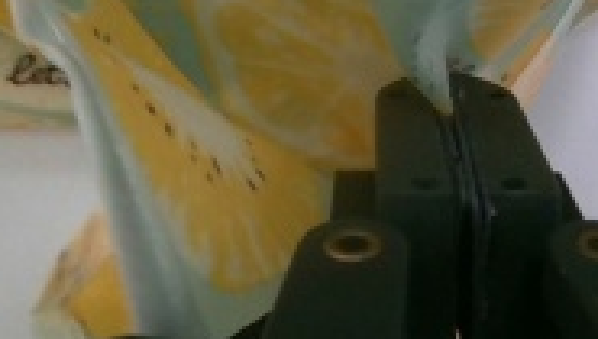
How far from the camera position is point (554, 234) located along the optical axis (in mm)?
72

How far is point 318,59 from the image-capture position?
9.7 cm

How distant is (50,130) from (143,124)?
0.016 metres

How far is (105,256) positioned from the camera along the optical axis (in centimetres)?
9.7

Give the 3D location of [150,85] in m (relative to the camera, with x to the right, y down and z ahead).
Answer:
(-0.019, -0.011, 0.095)

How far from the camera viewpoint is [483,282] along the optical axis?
3.10 inches

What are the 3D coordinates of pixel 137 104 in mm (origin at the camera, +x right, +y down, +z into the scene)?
(-21, -9, 93)

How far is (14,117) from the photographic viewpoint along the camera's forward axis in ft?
0.325

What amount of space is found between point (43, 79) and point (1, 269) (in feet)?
0.116

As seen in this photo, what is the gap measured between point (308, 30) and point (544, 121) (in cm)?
6.2

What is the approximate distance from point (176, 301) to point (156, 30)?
0.036 m

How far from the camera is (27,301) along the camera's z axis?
0.116m

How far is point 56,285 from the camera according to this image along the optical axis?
11.2cm

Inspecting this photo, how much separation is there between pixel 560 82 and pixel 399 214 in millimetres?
73

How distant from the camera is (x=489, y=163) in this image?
82 millimetres

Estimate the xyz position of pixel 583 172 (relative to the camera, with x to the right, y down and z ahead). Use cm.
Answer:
(5.6, 0.1, 13.3)

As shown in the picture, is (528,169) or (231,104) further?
(231,104)

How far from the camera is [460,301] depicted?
0.275ft
